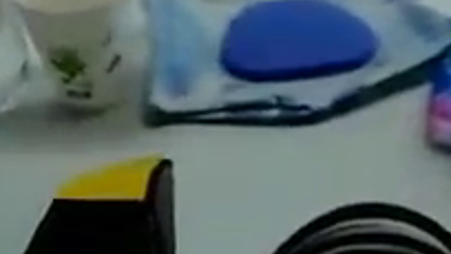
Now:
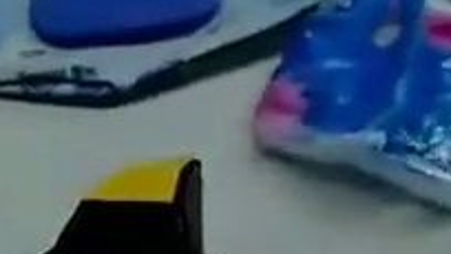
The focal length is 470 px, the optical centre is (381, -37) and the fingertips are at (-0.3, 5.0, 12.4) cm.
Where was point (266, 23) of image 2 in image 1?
[421, 58]
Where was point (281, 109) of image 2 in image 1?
[444, 117]
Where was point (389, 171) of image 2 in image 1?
out of view
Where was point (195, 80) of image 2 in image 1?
[368, 102]
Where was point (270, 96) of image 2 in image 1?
[434, 109]
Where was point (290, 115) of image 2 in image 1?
out of view
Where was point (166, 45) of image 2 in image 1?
[342, 77]
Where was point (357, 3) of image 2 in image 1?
out of view
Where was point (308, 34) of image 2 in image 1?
[448, 65]
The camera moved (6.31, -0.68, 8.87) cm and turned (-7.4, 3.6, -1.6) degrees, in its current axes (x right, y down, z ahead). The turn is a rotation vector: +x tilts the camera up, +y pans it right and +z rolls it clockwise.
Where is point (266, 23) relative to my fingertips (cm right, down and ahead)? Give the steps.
Same point in image 1: (421, 58)
Lens distortion: small
With the camera's turn undone = (421, 58) rotated by (7.4, -3.6, 1.6) degrees = (389, -3)
Shift in x = 389 - 266 = 123 px
Pixels from centre = 389 - 381 = 8 px
Depth = (focal length · move right - pixels from centre · move ahead) / shift = (470 · 6.31 - 8 · 8.87) / 123 = (2965.7 - 70.96) / 123 = 2894.74 / 123 = 23.5 cm
Right of the camera ≈ -5.9 cm
Down from the camera ≈ 3.1 cm
Offset = (right, down, depth) - fingertips = (-5.9, 3.1, 23.5) - (-0.3, 5.0, 12.4) = (-5.6, -1.9, 11.1) cm
Would closing now pinch that exact spot? no
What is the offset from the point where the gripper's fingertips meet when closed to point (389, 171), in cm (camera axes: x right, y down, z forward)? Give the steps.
Same point in image 1: out of view, so can't triangulate
Depth by eye ≈ 17.8 cm
Right of the camera ≈ 0.3 cm
Down from the camera ≈ 8.4 cm
Offset = (right, down, depth) - fingertips = (0.3, 8.4, 17.8) - (-0.3, 5.0, 12.4) = (0.6, 3.4, 5.4) cm
Would closing now pinch that exact spot? no
